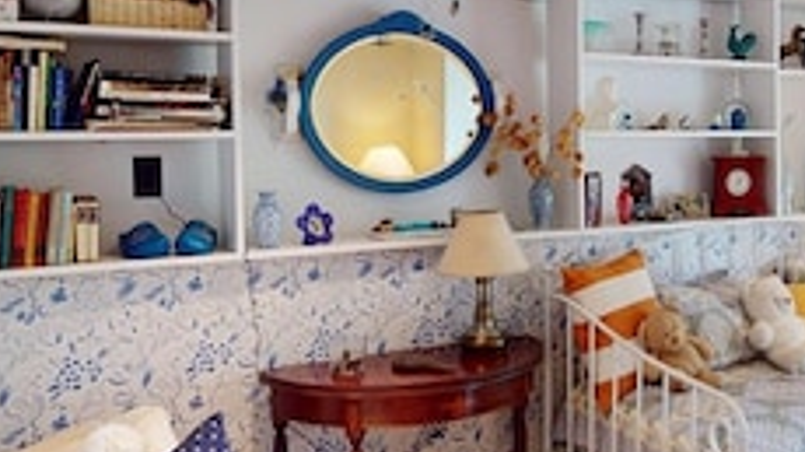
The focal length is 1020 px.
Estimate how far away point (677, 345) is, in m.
3.504
